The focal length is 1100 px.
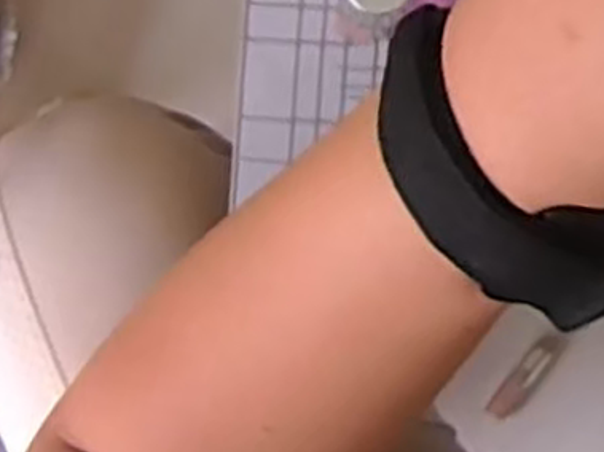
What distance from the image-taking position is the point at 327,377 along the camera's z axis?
297 millimetres

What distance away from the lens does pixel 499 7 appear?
0.240m

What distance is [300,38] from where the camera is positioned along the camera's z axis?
1.243 feet

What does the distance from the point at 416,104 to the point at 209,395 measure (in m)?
0.111

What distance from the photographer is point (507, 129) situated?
0.237 metres

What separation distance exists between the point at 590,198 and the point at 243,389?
115 millimetres

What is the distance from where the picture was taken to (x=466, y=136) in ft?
0.800

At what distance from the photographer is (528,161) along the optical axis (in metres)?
0.236

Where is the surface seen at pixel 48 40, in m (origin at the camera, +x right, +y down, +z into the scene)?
(-0.210, -0.153, 0.906)

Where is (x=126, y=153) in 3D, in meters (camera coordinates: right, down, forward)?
(-0.069, -0.028, 0.428)

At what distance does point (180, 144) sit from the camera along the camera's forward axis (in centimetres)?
43.4

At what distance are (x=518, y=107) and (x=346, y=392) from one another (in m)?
0.101

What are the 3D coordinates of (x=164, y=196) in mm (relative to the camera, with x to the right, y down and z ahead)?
(-54, -11, 429)

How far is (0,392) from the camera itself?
1.456ft

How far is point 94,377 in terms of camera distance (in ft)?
1.166
